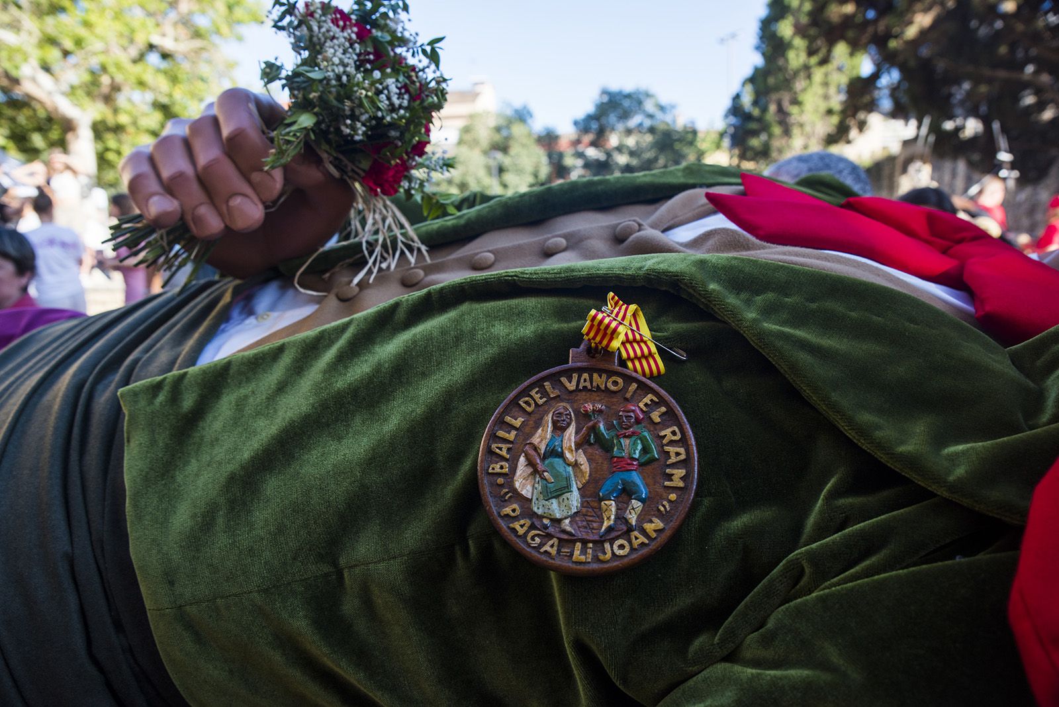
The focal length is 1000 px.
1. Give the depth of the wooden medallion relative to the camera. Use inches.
19.5
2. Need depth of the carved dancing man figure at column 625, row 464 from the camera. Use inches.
19.4
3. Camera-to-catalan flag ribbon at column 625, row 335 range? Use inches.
20.4
